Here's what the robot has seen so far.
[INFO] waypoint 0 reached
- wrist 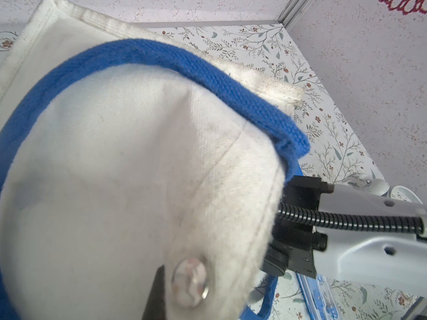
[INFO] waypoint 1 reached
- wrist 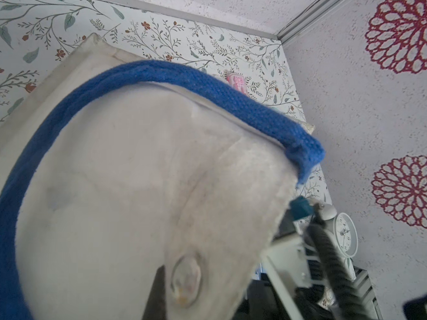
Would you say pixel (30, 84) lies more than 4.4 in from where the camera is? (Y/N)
Y
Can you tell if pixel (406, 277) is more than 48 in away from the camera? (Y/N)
N
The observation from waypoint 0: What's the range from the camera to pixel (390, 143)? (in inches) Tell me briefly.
About 25.9 in from the camera.
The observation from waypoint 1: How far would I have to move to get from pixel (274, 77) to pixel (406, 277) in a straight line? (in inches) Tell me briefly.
Somewhere around 24.4 in.
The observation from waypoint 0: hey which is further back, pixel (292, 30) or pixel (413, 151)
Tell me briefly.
Pixel (292, 30), it's more distant.
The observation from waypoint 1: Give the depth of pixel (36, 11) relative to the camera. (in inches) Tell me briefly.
Around 11.2 in.
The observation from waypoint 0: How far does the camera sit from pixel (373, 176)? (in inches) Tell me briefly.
I'd say 23.6 in.
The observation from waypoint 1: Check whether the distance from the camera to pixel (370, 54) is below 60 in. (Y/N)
Y
